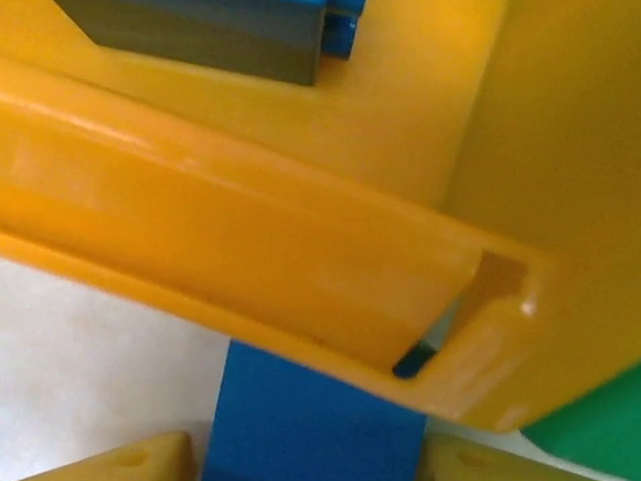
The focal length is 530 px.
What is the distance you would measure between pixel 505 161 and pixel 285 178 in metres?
0.03

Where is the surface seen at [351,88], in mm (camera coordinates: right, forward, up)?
(5, 93, 26)

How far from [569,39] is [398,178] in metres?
0.04

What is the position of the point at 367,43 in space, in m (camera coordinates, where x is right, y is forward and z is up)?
(0.008, 0.093, 0.034)

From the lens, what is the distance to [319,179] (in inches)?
1.94

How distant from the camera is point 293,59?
81 millimetres

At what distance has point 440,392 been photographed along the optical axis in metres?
0.06

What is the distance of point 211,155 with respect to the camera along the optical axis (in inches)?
1.92

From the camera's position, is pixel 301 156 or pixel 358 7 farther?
pixel 301 156

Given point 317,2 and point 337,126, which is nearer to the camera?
point 317,2

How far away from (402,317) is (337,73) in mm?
53

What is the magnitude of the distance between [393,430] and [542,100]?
0.05 metres

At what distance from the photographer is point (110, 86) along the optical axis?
0.09m

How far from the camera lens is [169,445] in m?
0.08

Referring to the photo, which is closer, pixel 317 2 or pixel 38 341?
pixel 317 2

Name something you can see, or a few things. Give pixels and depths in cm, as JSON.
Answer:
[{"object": "orange-yellow plastic bin", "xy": [207, 241], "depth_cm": 5.3}]

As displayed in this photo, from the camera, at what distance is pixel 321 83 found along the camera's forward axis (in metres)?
0.09

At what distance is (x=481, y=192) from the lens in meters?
0.07
